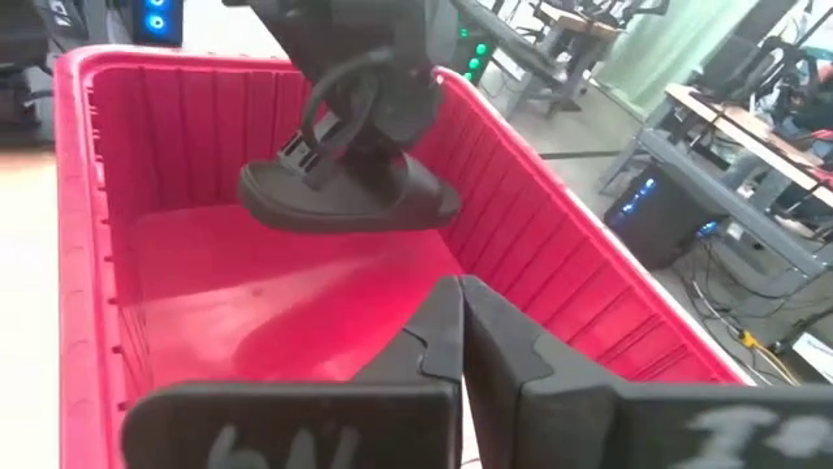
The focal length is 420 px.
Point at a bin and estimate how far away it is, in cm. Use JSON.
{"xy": [206, 297], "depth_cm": 46.5}
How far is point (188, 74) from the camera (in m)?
0.424
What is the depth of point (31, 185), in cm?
49.1
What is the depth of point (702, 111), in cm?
252.6
